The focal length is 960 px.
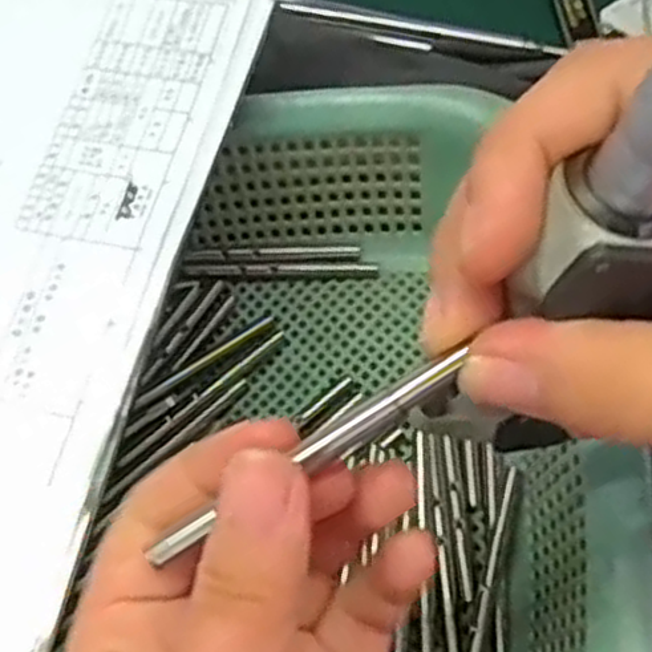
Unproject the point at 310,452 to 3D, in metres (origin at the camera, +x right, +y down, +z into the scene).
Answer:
(-0.003, 0.024, 0.187)

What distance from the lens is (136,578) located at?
204 millimetres

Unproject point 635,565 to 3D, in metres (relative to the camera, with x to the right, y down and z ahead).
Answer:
(0.081, 0.063, 0.263)

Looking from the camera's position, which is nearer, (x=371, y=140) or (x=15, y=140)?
(x=15, y=140)

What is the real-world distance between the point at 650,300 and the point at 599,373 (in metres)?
0.017

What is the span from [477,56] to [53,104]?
200 mm

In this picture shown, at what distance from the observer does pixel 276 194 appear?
1.192 feet

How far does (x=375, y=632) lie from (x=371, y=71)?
269mm

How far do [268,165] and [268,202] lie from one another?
19 millimetres

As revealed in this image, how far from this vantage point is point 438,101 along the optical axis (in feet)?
1.078

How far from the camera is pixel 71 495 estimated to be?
0.252 m

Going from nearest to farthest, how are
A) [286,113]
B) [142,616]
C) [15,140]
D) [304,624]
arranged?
[142,616], [304,624], [15,140], [286,113]

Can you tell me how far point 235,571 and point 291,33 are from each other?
0.301m

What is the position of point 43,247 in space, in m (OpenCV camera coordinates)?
(-0.084, -0.023, 0.280)

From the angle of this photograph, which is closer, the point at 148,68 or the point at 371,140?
the point at 148,68

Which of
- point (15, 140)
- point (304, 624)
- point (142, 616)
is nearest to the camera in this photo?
point (142, 616)

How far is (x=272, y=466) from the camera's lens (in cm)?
18.1

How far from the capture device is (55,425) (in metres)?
0.259

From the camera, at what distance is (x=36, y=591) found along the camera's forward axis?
0.794 feet

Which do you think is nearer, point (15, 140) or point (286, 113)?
point (15, 140)

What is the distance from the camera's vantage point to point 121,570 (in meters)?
0.205

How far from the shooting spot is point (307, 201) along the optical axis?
36.7cm

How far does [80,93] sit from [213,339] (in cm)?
11.8
